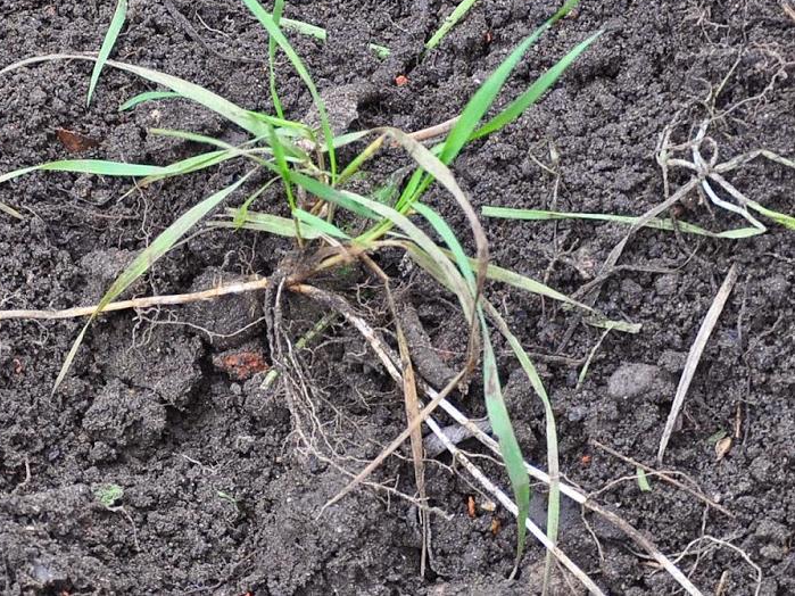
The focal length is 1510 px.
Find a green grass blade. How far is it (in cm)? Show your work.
Pixel: (548, 422)
Opposite edges: (487, 301), (546, 593)
Apparent size = sqrt((546 - 487)^2 + (593 - 301)^2) = 298 px
True size ≈ 11.3 cm
Depth = focal length * true size / apparent size = 1510 * 11.3 / 298 = 57.3 cm
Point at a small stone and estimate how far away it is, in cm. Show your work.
Pixel: (634, 381)
Opposite edges: (609, 388), (660, 374)
Apparent size = sqrt((660 - 609)^2 + (388 - 374)^2) = 53 px
True size ≈ 2.1 cm
Depth = focal length * true size / apparent size = 1510 * 2.1 / 53 = 59.8 cm
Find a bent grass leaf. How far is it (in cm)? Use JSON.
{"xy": [284, 47], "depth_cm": 59.8}
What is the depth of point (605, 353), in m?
0.604
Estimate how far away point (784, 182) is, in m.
0.598
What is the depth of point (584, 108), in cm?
63.1
